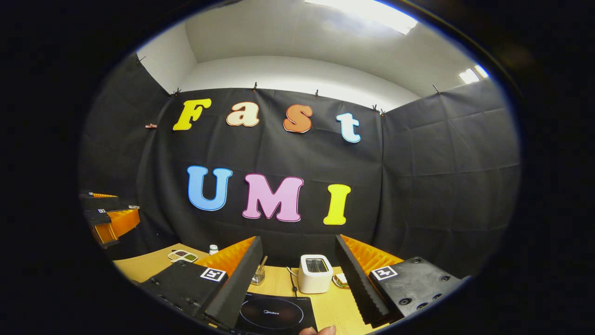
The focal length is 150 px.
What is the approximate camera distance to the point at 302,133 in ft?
3.31

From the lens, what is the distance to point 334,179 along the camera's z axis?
973mm

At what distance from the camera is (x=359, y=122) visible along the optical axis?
109.1cm

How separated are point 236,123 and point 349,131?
842 mm

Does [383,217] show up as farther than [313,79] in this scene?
No

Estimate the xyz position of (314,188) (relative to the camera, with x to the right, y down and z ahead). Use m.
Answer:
(0.100, 0.125, 0.944)

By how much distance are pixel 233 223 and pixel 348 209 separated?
30.43 inches

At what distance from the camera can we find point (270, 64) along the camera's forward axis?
49.51 inches

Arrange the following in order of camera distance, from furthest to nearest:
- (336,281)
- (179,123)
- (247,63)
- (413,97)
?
1. (413,97)
2. (247,63)
3. (179,123)
4. (336,281)

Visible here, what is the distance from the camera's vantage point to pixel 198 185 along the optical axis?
2.743ft

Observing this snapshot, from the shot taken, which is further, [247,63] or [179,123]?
[247,63]

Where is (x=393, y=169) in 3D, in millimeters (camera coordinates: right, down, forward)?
(708, -16, 957)

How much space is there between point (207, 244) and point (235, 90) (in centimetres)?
136.8

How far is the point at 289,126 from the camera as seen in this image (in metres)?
1.00

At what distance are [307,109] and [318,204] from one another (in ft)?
2.58

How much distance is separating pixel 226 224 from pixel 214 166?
440 millimetres

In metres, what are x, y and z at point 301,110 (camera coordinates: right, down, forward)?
(0.027, -0.523, 1.042)

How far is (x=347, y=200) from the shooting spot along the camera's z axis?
0.96 m

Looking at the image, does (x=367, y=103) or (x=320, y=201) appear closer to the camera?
(x=320, y=201)

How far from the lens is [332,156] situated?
1001 millimetres

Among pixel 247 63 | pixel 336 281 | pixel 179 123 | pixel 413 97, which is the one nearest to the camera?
pixel 336 281

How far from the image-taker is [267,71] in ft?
4.05

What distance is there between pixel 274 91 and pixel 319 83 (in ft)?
2.11
